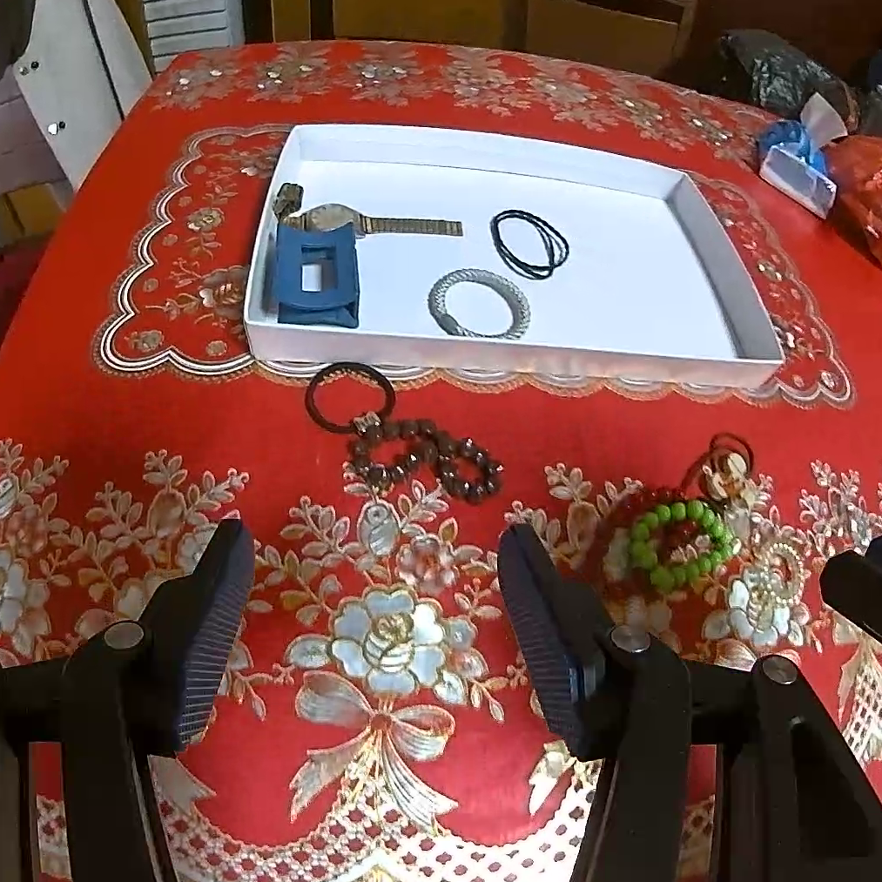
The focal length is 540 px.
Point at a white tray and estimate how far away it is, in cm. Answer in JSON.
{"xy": [653, 295], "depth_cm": 33.7}
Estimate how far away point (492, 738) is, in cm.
19.9
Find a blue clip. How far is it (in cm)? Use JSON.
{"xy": [334, 303], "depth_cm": 28.5}
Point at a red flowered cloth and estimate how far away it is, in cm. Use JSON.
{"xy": [378, 798], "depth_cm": 18.4}
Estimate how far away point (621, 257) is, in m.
0.355
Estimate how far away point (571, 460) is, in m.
0.271
